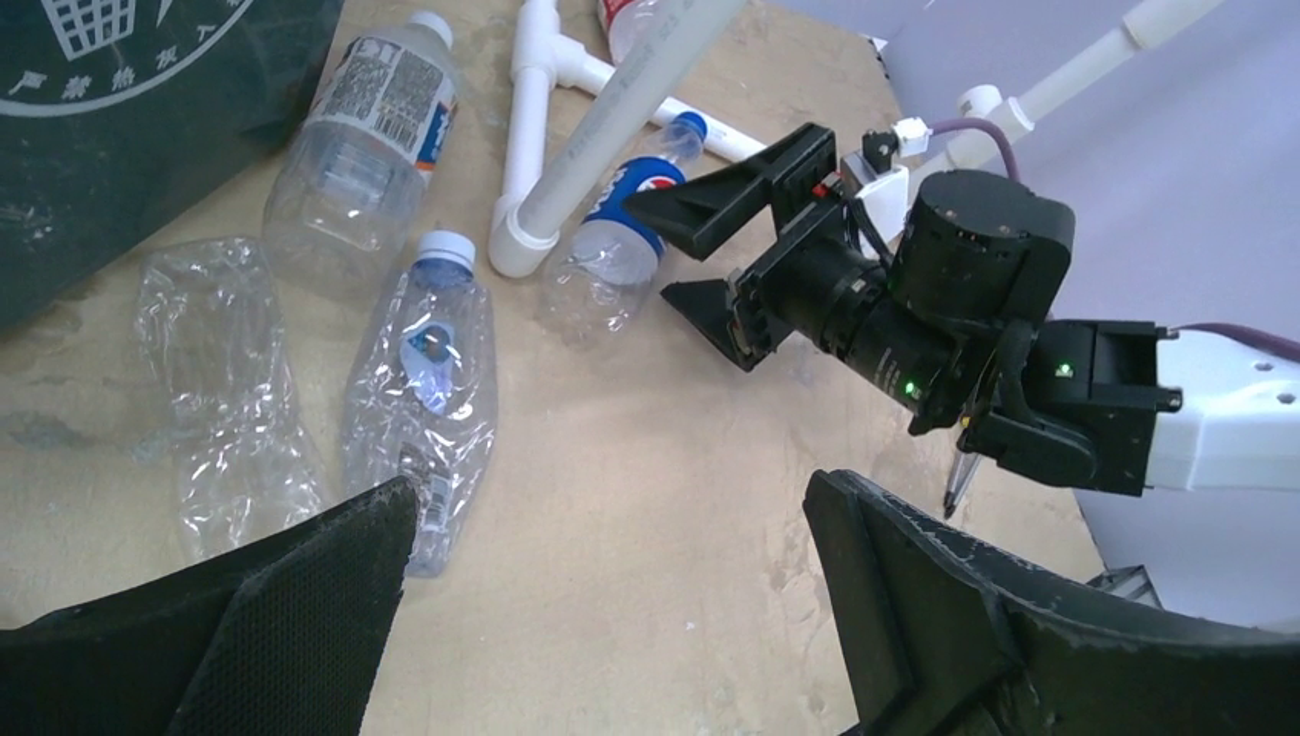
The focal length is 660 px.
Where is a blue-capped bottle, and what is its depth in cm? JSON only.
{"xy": [598, 276], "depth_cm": 39.6}
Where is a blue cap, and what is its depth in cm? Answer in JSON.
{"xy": [689, 118], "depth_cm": 52.6}
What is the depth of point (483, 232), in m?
0.43
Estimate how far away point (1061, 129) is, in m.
0.75
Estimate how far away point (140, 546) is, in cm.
27.5
